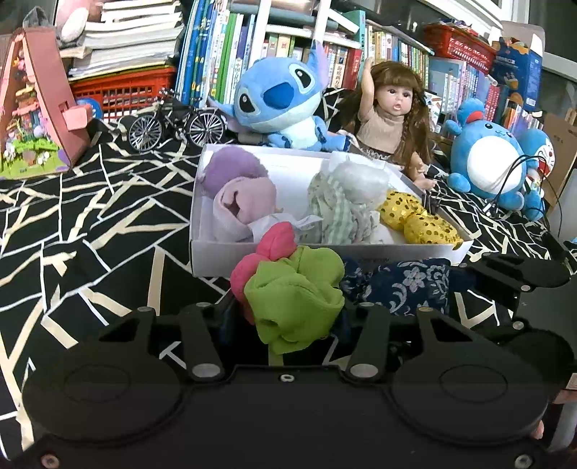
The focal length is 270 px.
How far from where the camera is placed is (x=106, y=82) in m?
0.348

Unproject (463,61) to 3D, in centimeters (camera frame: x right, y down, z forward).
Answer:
(46.9, -44.0, 49.5)

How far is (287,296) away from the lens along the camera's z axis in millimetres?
120

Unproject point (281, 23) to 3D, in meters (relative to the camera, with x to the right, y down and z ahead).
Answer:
(-0.010, -0.395, 0.413)

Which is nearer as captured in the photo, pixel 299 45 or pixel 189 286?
pixel 189 286

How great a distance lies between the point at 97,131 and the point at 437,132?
751 millimetres

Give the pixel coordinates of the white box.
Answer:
[230, 258]

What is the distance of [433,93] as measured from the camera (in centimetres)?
52.3

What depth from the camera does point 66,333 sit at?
12.4 centimetres

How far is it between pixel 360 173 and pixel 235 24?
39.1 centimetres

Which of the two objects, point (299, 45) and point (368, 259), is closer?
point (368, 259)

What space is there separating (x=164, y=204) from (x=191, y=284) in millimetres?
122

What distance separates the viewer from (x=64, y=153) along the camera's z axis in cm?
28.9

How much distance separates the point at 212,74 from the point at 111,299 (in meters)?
0.426

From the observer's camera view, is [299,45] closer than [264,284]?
No

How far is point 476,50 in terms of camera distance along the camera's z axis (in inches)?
19.20

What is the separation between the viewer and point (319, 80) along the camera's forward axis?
1.296 feet

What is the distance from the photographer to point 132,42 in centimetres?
31.8
